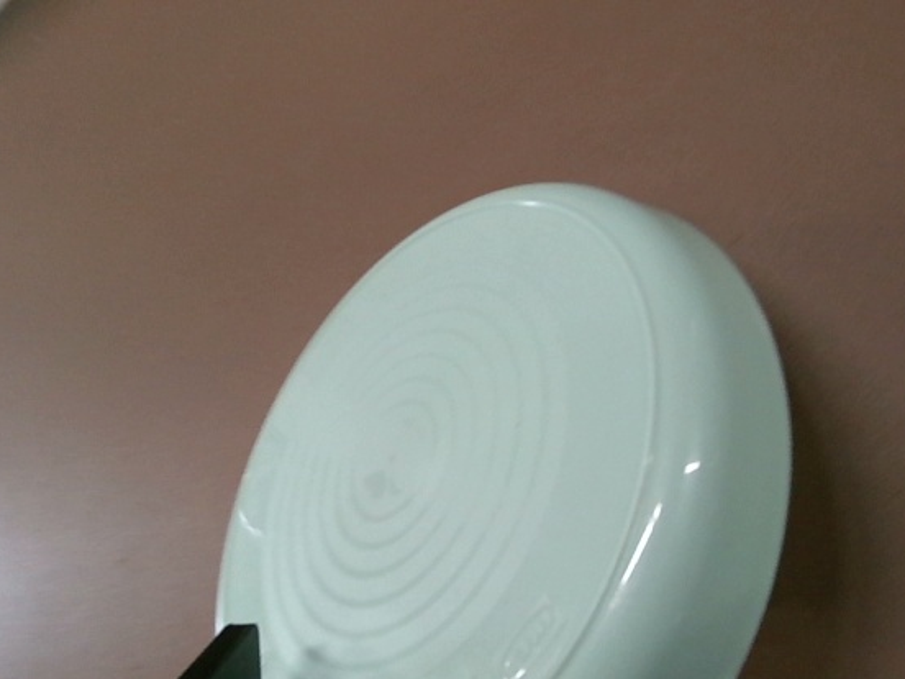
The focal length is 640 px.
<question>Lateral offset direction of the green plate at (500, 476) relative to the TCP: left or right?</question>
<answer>Right.</answer>
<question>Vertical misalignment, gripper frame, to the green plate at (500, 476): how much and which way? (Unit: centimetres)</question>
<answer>5 centimeters up.</answer>
